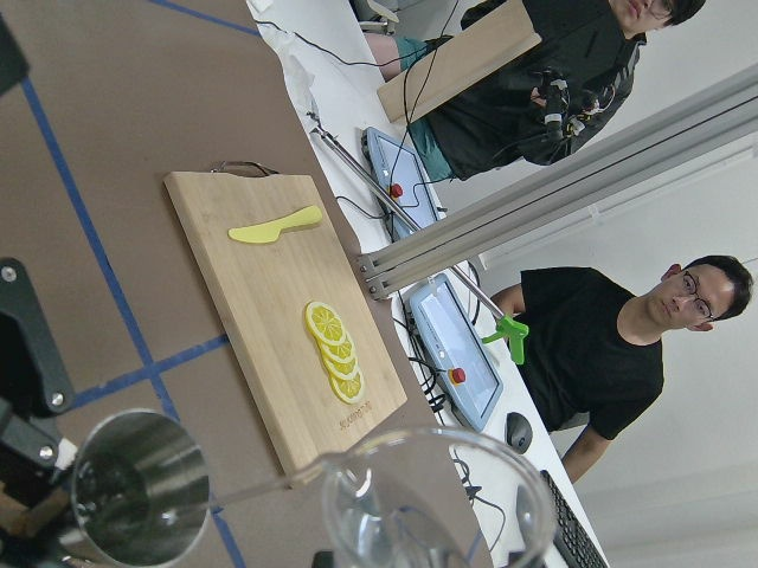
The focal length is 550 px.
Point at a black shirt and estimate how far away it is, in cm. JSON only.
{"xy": [580, 367], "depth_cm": 165.5}
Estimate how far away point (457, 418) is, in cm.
106.8
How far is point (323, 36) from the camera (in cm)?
126.0
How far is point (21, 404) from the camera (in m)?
0.202
